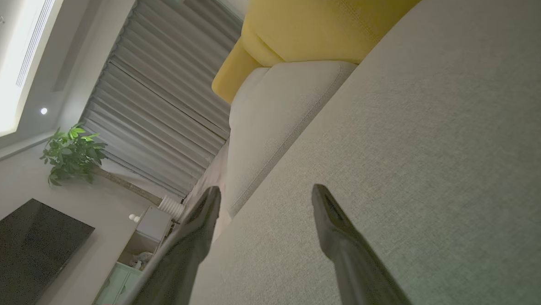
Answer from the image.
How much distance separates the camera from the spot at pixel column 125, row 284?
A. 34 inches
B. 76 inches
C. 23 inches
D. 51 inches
B
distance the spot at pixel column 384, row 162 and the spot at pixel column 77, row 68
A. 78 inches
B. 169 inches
B
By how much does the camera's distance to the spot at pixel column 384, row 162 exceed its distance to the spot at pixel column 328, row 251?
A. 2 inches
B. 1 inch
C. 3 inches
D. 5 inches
D
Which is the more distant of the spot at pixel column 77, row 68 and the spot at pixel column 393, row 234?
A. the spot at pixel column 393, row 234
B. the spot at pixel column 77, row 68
B
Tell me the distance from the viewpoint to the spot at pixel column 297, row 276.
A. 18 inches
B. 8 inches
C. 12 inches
B
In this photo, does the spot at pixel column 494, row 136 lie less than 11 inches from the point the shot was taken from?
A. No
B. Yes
B
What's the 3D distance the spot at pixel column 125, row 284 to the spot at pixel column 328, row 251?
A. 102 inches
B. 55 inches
A
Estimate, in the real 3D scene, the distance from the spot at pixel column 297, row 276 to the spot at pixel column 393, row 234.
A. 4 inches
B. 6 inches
A
